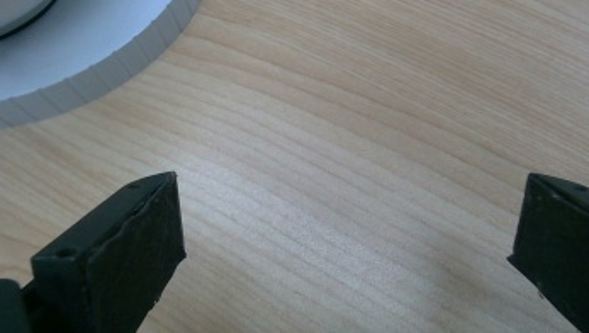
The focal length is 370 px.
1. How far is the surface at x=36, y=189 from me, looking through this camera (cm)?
14.1 cm
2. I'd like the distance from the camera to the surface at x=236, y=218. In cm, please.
13.0 cm
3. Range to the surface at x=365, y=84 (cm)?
14.9 cm
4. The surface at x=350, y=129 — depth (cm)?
14.0 cm
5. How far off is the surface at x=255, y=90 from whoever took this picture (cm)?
15.1 cm
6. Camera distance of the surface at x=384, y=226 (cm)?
12.4 cm
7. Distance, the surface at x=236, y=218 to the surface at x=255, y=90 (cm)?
5.4 cm
